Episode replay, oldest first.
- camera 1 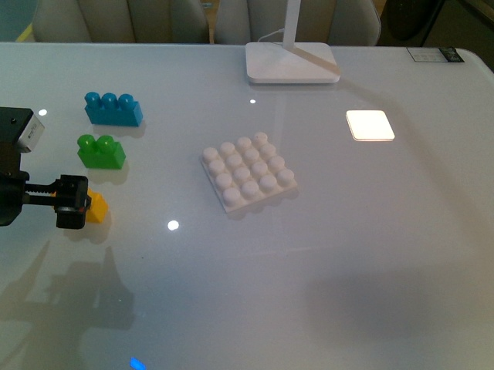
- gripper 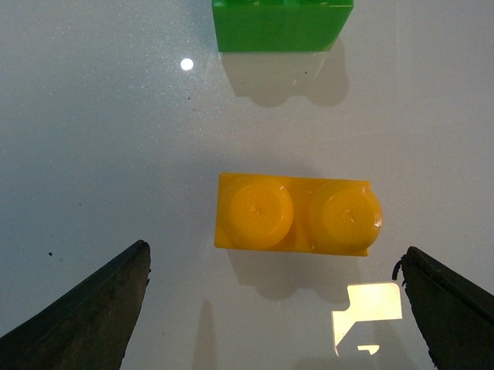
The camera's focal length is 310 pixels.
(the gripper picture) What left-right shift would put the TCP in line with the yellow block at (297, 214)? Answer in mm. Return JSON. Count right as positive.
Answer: {"right_mm": 10}
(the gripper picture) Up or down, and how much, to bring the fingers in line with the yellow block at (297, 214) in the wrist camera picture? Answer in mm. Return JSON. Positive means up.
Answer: {"up_mm": 3}
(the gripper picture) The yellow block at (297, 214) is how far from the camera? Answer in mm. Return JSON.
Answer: {"value_mm": 116}
